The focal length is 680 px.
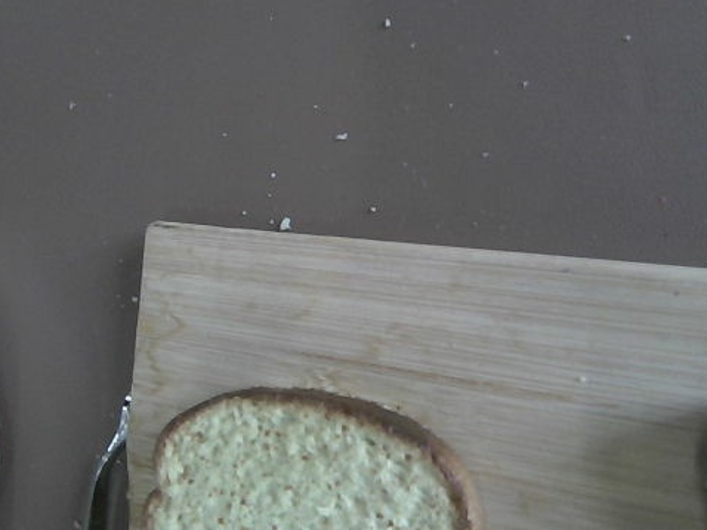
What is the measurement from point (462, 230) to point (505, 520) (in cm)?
8.9

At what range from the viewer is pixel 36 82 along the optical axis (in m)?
0.290

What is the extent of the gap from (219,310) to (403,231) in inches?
2.69

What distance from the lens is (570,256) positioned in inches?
8.29

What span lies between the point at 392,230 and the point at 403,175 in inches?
0.74

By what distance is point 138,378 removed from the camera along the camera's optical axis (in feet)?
0.806

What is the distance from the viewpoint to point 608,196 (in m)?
0.207

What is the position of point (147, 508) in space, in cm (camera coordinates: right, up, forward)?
(-6.7, -7.9, 22.3)

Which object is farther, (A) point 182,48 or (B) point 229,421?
(A) point 182,48

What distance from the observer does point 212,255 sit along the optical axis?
0.236m

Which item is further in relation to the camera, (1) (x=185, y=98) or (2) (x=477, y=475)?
(1) (x=185, y=98)

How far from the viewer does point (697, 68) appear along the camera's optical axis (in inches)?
7.84

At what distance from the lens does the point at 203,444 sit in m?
0.215

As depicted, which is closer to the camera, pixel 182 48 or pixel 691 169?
pixel 691 169

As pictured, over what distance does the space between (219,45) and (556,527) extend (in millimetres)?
201

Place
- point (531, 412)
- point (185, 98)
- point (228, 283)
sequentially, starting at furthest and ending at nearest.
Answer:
point (185, 98) → point (228, 283) → point (531, 412)

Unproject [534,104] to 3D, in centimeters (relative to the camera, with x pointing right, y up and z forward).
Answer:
(5.7, 5.1, 21.6)

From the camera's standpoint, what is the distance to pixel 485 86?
0.221 meters

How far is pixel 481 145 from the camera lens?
0.726ft

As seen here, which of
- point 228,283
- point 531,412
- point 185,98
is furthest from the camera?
point 185,98

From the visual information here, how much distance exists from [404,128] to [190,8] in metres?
0.102

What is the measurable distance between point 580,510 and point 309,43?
0.576ft

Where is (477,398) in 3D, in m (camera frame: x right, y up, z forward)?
(0.037, -0.040, 0.203)
